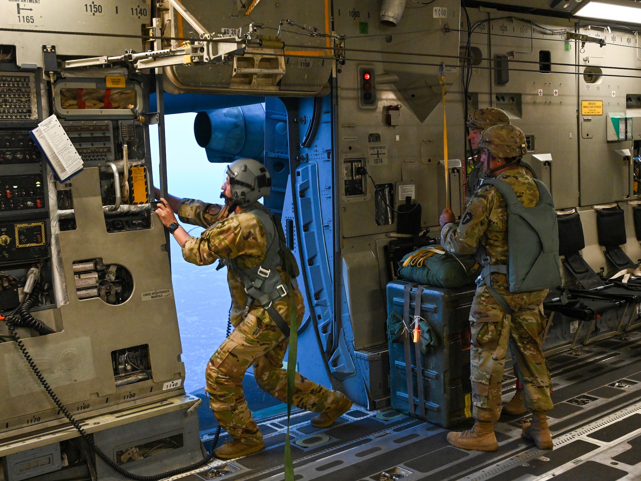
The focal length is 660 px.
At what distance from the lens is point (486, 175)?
4561 mm

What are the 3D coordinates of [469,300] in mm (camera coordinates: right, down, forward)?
(1073, 433, 4757)

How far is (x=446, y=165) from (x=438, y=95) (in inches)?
27.7

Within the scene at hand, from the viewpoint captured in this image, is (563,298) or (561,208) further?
(561,208)

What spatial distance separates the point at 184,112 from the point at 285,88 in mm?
1513

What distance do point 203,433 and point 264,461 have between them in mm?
885

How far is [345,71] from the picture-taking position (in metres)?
5.14

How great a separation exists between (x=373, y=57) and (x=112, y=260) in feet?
8.60

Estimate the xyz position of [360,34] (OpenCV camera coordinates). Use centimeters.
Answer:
(31, -161, 520)

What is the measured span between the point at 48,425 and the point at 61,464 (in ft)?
0.77

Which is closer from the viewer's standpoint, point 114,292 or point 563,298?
point 114,292

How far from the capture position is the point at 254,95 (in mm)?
4875

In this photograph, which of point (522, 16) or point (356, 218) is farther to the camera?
point (522, 16)

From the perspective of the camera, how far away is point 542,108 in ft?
22.5

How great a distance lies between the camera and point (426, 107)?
5.65 m

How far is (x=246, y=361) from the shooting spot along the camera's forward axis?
419cm

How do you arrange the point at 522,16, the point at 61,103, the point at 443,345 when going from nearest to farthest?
the point at 61,103 < the point at 443,345 < the point at 522,16

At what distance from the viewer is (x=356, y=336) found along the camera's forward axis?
5271mm

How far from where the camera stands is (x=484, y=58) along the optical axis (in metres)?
6.15

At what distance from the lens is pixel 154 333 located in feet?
13.8

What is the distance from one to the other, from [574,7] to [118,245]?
5.34m

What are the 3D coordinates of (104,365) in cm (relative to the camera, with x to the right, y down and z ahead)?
(-129, 75, 399)

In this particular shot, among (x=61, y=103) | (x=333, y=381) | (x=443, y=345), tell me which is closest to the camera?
(x=61, y=103)
